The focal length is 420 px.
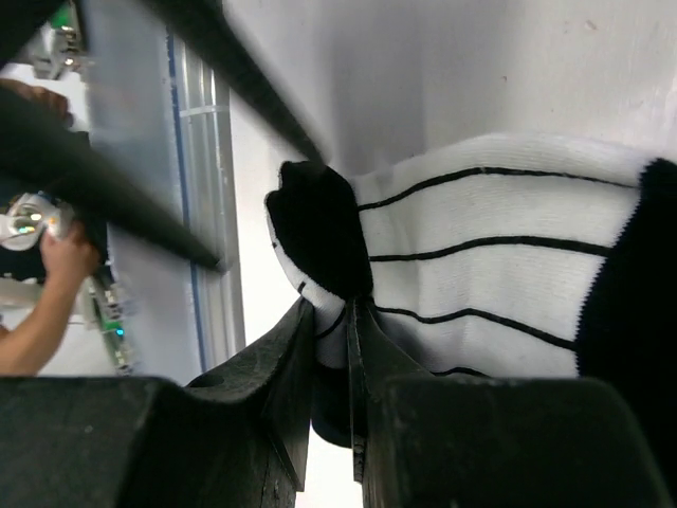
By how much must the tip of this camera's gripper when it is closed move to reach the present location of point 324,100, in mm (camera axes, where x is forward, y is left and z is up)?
(5, 3, 75)

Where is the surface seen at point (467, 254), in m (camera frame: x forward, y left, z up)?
(0.100, -0.029, -0.001)

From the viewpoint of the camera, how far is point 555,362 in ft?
0.282

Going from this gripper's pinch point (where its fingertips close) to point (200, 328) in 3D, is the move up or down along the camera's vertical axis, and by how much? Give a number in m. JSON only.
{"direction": "down", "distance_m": 0.042}

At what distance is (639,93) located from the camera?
7.6 cm

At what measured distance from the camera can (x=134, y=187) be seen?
3.33 inches

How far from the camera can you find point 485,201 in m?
0.093

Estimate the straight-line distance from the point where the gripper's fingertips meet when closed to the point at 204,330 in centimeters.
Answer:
21.0

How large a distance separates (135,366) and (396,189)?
2.327 feet

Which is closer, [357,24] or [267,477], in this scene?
[267,477]

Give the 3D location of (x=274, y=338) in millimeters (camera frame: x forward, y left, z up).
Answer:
(102, 18, -21)

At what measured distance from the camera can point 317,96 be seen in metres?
0.158

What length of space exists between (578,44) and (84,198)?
10.1 cm

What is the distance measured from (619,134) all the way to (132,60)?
16.58 inches

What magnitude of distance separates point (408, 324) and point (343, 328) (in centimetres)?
2.3

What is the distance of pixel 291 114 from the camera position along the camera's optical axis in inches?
3.59

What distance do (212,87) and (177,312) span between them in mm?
224

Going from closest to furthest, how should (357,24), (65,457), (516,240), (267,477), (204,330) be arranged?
(65,457) < (267,477) < (516,240) < (357,24) < (204,330)

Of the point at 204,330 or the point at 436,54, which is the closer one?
the point at 436,54

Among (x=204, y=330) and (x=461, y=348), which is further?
(x=204, y=330)

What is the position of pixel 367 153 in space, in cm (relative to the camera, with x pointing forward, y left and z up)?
(13.9, -0.7, 3.3)

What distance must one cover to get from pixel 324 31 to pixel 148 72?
260 millimetres

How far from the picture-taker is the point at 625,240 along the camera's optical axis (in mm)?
71

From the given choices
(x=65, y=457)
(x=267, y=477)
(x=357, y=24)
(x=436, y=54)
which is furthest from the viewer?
(x=357, y=24)

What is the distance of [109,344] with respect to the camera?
812mm

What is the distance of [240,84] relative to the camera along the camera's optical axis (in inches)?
3.30

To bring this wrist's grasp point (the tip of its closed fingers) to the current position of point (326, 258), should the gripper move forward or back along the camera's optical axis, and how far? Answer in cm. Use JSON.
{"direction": "back", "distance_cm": 1.9}
